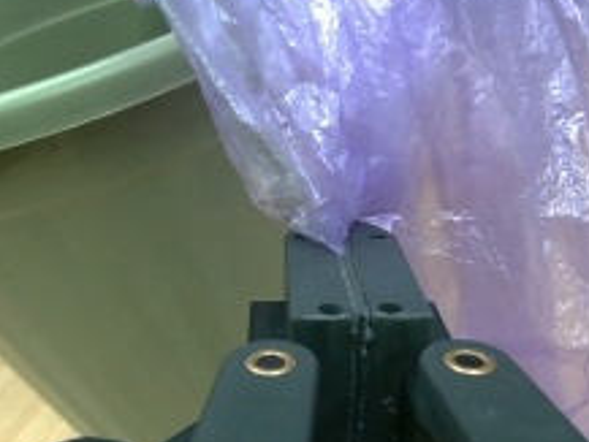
Could you estimate how far the surface at column 495, row 90 is from the camera? Report lengths in inches.
Answer:
5.6
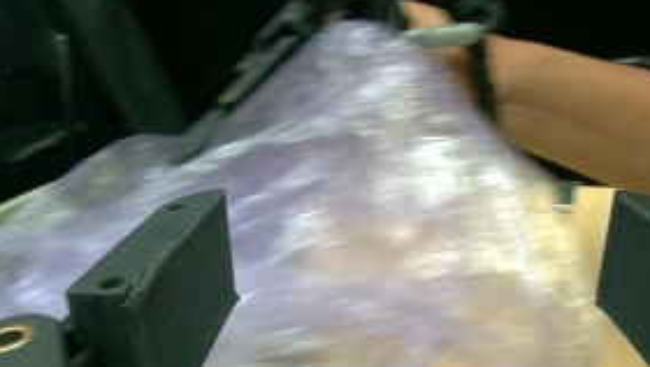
Could you estimate how far the surface at column 163, row 1 is from the camera? Report lengths in inches.
Answer:
54.3
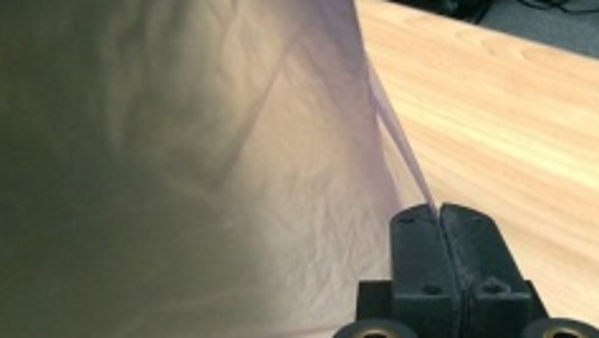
Could you estimate how far the surface at column 547, row 233 is from the camera? Report lengths in inches.
Answer:
9.0
